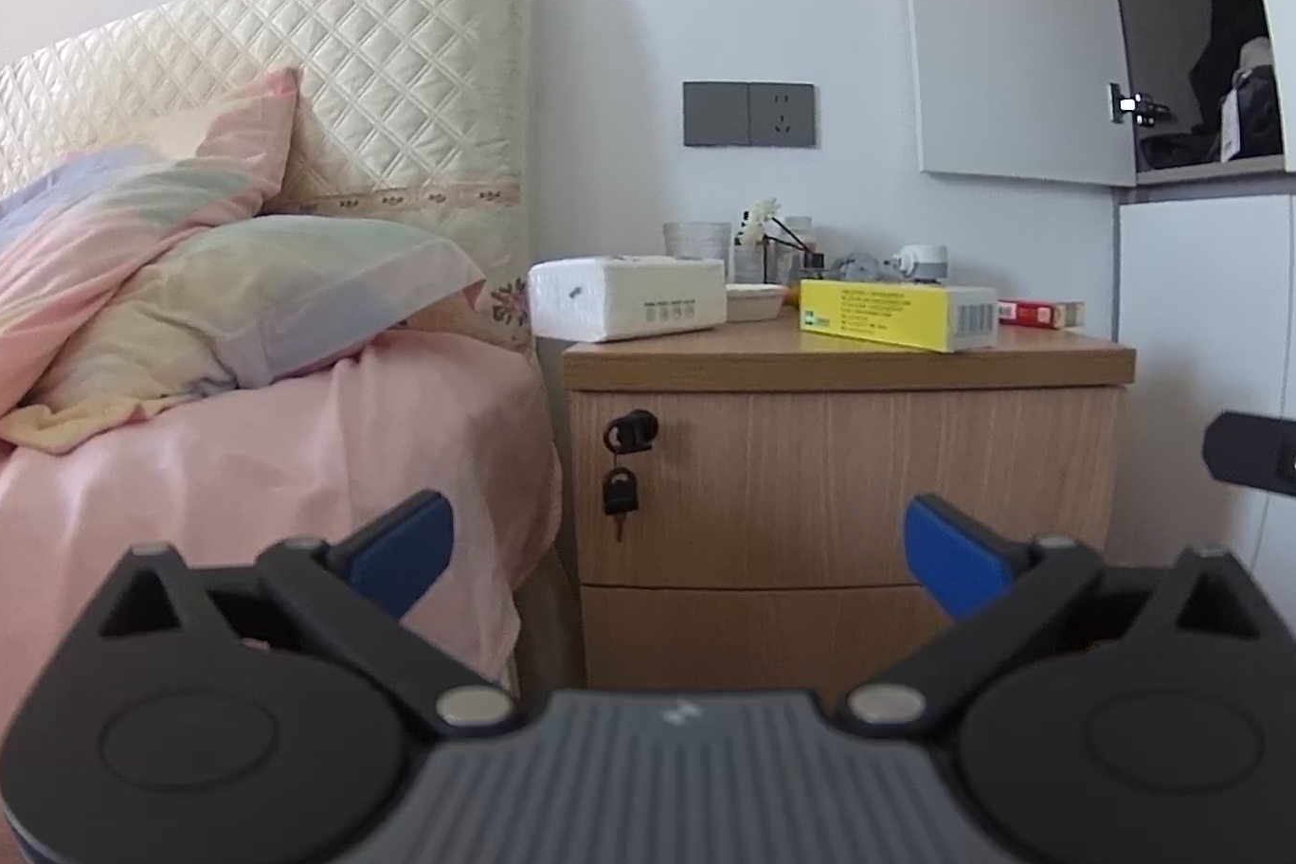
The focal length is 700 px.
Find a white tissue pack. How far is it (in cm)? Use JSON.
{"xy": [632, 298], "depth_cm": 50.7}
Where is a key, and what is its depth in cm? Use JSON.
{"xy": [621, 495], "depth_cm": 44.9}
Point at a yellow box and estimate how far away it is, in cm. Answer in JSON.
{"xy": [897, 317], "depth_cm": 46.9}
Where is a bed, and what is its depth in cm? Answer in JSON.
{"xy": [220, 464], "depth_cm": 25.9}
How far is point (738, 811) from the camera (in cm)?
4.6
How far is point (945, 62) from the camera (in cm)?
86.6
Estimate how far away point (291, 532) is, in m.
0.255
